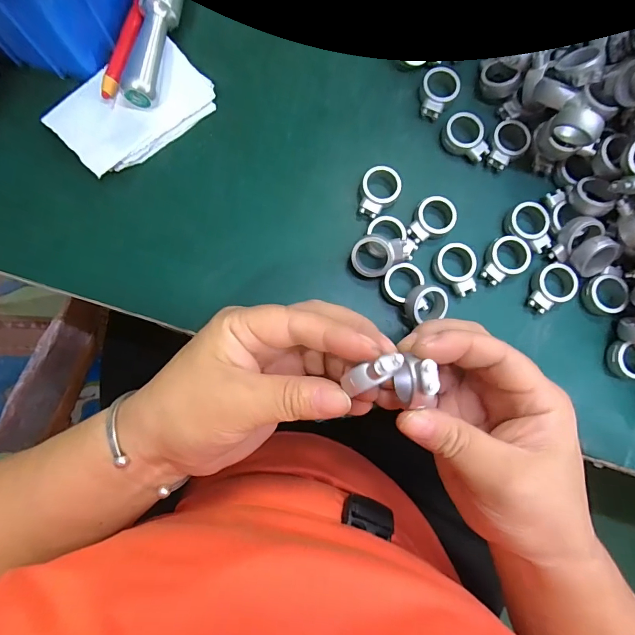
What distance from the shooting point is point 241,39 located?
0.871 feet

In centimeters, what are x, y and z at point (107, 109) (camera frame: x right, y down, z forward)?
(-13.3, -13.2, 24.1)

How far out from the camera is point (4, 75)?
9.89 inches

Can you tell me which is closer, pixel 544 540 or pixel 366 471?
pixel 544 540

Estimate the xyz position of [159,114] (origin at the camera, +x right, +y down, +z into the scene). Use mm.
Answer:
(-102, -131, 246)

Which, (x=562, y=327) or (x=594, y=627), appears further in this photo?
(x=562, y=327)

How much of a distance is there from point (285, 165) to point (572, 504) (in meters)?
0.248

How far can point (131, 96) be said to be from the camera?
0.753 feet

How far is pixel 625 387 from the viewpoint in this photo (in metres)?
0.249

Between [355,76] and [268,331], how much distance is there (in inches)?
8.06

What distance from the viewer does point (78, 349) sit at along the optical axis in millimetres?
442

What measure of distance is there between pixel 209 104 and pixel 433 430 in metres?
0.242

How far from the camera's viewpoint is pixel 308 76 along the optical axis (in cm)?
26.6

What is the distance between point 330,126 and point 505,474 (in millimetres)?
234

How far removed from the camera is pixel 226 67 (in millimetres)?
258

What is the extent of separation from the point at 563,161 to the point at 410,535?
0.293 meters

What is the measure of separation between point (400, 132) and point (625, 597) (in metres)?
0.296

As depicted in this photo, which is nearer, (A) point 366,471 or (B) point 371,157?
(B) point 371,157

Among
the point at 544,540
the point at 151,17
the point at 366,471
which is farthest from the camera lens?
the point at 366,471

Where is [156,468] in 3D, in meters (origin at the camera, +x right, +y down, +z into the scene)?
(-0.079, 0.074, 0.187)

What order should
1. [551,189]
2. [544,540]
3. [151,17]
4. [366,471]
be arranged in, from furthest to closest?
[366,471] > [551,189] > [151,17] > [544,540]

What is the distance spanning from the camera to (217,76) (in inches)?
10.06

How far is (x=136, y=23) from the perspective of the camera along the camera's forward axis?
0.237 m
